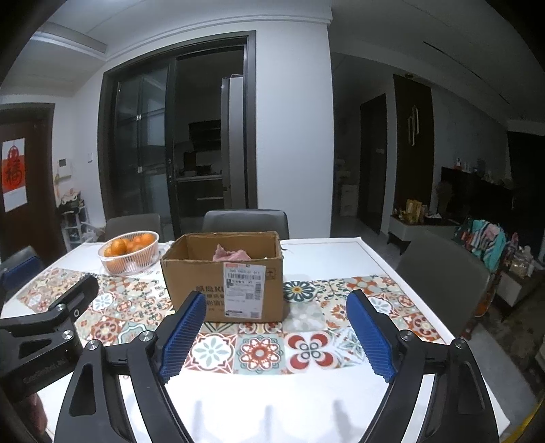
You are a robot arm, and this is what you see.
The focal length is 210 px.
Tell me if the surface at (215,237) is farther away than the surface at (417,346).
yes
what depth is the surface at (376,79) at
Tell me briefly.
2.14 metres from the camera.
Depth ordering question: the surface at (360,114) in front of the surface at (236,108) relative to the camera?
no
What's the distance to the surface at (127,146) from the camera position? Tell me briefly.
It's about 1.48 metres away.
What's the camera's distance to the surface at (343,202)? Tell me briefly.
3.58 metres, roughly.
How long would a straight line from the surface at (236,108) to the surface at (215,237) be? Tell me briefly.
Estimated: 1.47 metres.
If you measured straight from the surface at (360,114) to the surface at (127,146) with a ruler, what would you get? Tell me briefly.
About 3.53 metres apart.
